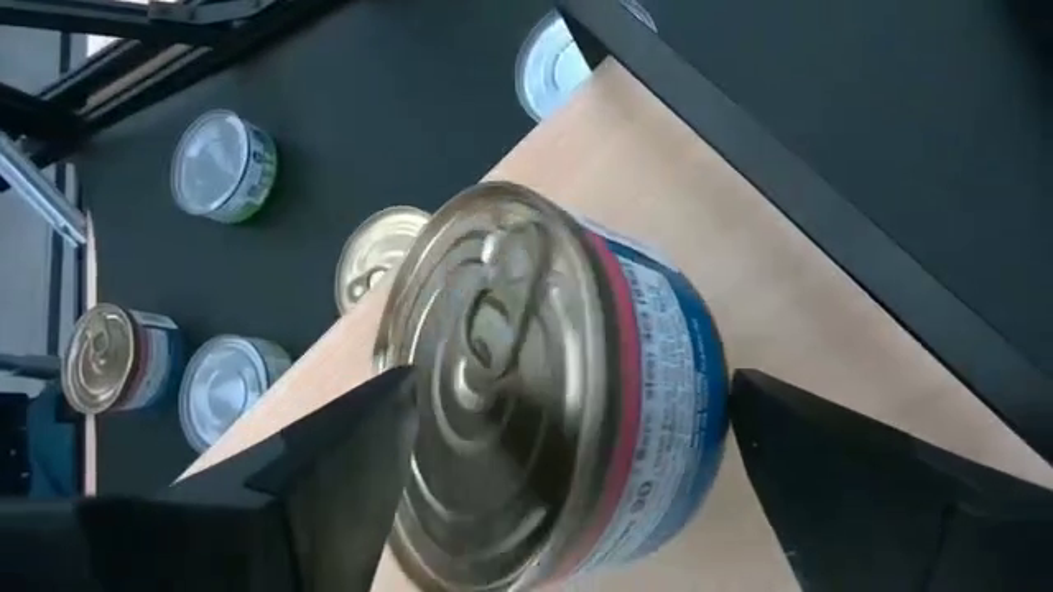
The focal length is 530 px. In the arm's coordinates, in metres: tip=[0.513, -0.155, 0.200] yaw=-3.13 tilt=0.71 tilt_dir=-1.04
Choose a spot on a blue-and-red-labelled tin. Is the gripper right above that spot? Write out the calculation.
Blue-and-red-labelled tin: at (552, 387)
Spot straight below the gripper: (580, 390)
Gap right in the image ~ 0.002 m
Gap up in the image ~ -0.001 m
Image right, in the arm's axes = (cos(yaw), sin(yaw)) = (cos(-3.13), sin(-3.13)) = (-1.000, -0.012)
Image up, in the arm's axes = (-sin(yaw), cos(yaw)) = (0.012, -1.000)
Move = gap right * image right + gap up * image up = 0.002 * (-1.000, -0.012) + (-0.001) * (0.012, -1.000) = (-0.002, 0.001) m
New position = tip + move = (0.513, -0.155) + (-0.002, 0.001) = (0.511, -0.154) m
Length of the move = sqrt((-0.002)**2 + 0.001**2) = 0.002 m
Lined up (within 0.02 m)? 0.002 < 0.02, so yes
